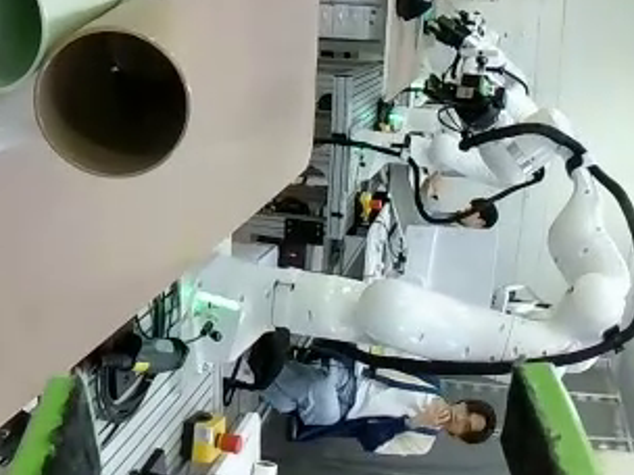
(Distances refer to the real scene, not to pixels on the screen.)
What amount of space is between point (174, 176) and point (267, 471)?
40.16 inches

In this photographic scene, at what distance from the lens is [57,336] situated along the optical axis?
1.937ft

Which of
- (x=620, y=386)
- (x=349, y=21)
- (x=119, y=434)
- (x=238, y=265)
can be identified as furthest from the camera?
(x=620, y=386)

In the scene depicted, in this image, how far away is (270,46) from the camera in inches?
40.50

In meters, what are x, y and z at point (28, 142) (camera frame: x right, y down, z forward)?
(-0.207, -0.065, 0.511)

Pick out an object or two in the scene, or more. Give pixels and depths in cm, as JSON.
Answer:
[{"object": "mint green cup", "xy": [13, 7], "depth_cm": 42.9}]

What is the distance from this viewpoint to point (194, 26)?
0.77m

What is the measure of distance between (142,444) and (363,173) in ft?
6.49

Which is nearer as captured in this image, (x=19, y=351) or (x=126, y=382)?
(x=19, y=351)

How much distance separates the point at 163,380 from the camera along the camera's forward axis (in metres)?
1.18

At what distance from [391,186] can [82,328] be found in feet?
8.10

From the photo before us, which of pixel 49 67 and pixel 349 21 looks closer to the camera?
pixel 49 67

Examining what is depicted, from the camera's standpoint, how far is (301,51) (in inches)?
47.10

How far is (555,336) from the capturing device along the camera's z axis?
1.18 m

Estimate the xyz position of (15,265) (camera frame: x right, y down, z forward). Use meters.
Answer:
(-0.218, 0.024, 0.519)

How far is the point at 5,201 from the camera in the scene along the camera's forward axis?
497mm

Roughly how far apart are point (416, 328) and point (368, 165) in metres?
1.90

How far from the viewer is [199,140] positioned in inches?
32.56
